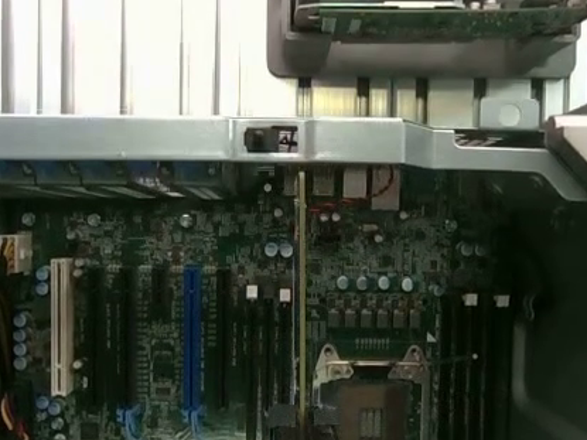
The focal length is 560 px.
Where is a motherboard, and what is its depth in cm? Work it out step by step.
Location: (159, 351)
Opposite edges: (15, 360), (501, 303)
Apparent size = √((501 - 15)² + (360 - 303)²) = 489 px
Actual size ≈ 31.0 cm
Depth = focal length · actual size / apparent size = 560 · 31.0 / 489 = 35.5 cm
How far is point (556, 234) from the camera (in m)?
0.310
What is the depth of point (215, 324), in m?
0.358
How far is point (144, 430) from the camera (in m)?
0.360
